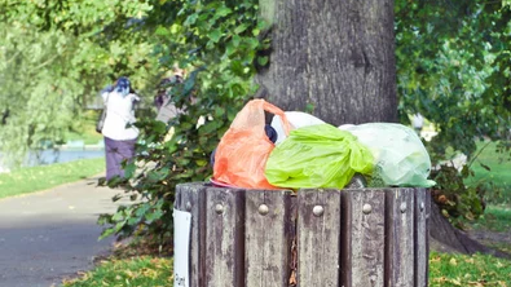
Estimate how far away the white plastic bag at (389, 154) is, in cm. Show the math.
Opposite edges: (339, 126), (434, 184)
Actual span ≈ 44.7 cm
Apparent span = √((434 − 339)² + (184 − 126)²) = 111 px
Focal length ≈ 1250 px
Distance from the camera = focal length × actual span / apparent span = 1250 × 44.7 / 111 = 503.4 cm
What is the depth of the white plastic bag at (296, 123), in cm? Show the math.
Opposite edges: (275, 143), (324, 121)
Actual span ≈ 22.6 cm
Apparent span = √((324 − 275)² + (143 − 121)²) = 54 px
Distance from the camera = focal length × actual span / apparent span = 1250 × 22.6 / 54 = 523.1 cm
